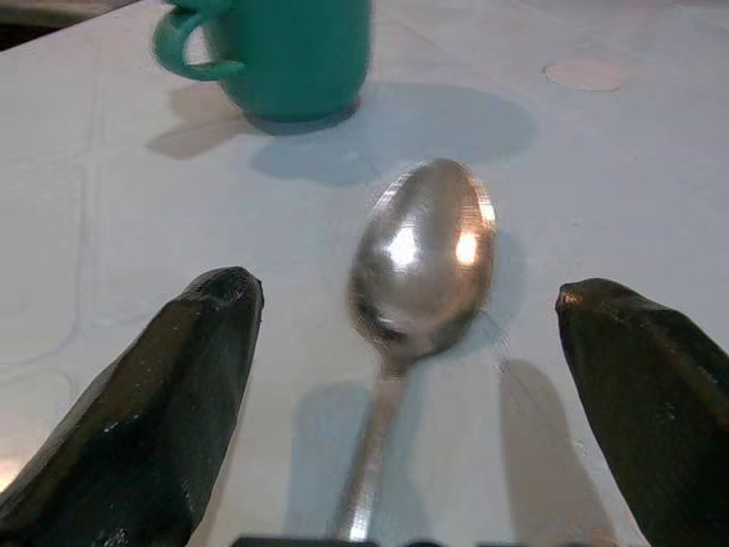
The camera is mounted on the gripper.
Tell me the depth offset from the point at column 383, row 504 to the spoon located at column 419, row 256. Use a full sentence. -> The spoon located at column 419, row 256 is more remote from the camera than the point at column 383, row 504 by 0.032 metres.
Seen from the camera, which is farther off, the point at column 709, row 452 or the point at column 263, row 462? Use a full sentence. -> Between the point at column 263, row 462 and the point at column 709, row 452, the one that lies farther from the camera is the point at column 263, row 462.
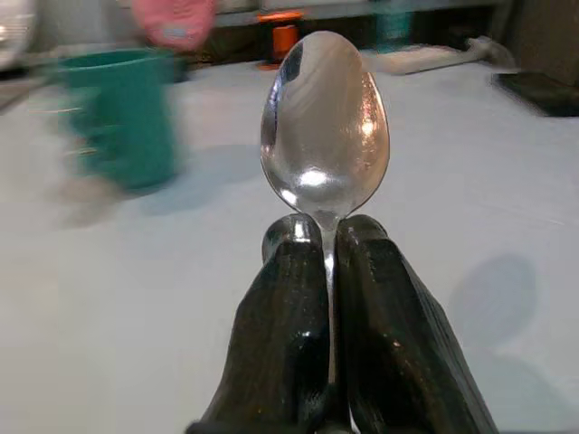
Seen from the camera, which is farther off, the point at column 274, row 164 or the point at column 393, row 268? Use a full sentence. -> Between the point at column 393, row 268 and the point at column 274, row 164, the one that lies farther from the camera is the point at column 274, row 164.
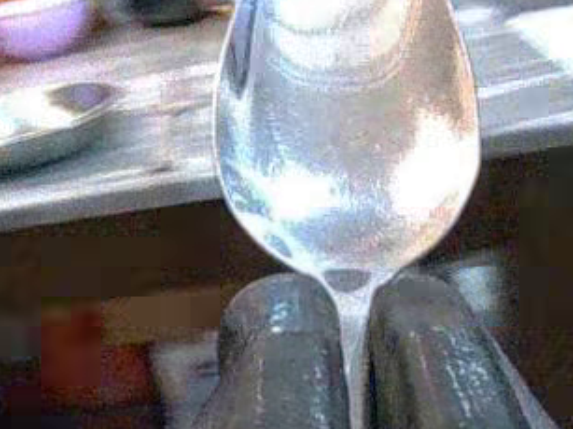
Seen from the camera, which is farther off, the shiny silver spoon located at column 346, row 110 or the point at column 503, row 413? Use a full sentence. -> Between the point at column 503, row 413 and the shiny silver spoon located at column 346, row 110, the one that lies farther from the camera is the shiny silver spoon located at column 346, row 110.
